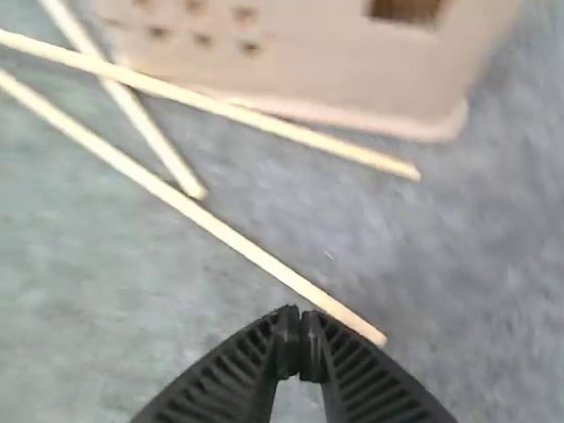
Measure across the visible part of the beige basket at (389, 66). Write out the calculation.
Actual span ≈ 12.7 cm
Edge pixels: (137, 70), (479, 70)
Apparent span = 479 - 137 = 342 px
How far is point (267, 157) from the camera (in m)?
0.184
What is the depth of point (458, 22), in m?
0.133
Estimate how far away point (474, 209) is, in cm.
18.6
